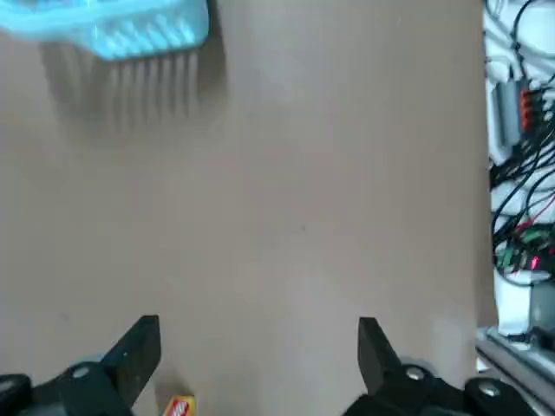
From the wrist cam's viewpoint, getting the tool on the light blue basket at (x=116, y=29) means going up.
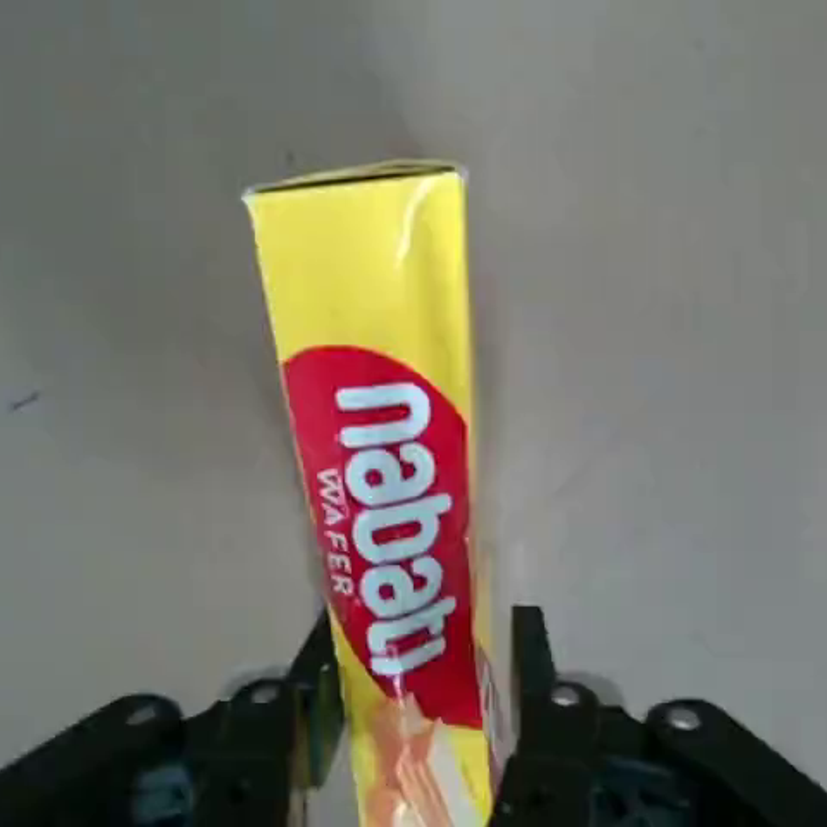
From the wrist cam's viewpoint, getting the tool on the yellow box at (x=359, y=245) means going up.
